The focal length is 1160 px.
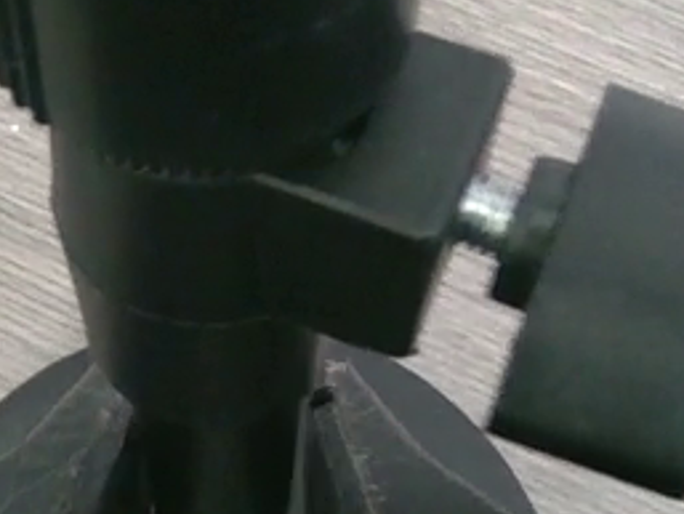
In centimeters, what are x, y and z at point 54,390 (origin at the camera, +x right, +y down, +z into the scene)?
(-5.2, 2.4, 20.6)

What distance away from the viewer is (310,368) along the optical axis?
0.110 m

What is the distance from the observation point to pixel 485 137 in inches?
3.39

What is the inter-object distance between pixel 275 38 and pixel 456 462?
5.75 inches

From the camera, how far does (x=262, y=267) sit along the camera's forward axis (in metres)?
0.089

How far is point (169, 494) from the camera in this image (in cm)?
11.9

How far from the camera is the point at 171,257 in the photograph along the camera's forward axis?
0.087 m

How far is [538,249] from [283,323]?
23mm

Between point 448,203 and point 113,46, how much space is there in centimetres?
2.6

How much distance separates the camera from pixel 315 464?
0.121 meters

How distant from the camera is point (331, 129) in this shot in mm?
81

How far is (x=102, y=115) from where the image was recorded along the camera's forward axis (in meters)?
0.079

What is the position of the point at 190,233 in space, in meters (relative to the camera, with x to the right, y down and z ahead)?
(-0.011, -0.002, 0.086)

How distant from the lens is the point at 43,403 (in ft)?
0.669

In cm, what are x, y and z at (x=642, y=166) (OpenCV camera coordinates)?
(2.2, -0.7, 8.6)
